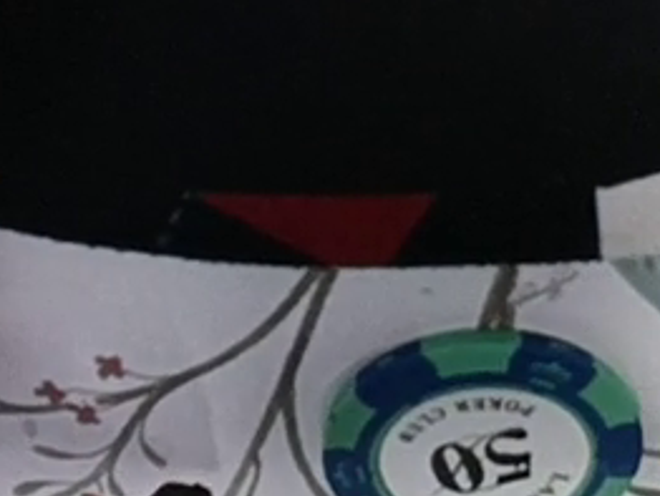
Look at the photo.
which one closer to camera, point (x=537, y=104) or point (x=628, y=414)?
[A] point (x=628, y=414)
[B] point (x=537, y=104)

B

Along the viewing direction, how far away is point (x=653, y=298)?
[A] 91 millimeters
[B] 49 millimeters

A

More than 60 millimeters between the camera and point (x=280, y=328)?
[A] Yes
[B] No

A

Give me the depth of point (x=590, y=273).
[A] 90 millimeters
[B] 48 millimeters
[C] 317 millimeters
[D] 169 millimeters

A

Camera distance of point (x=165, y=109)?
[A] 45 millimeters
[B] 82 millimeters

B

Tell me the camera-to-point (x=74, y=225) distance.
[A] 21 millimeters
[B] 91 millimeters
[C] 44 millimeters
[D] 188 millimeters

B

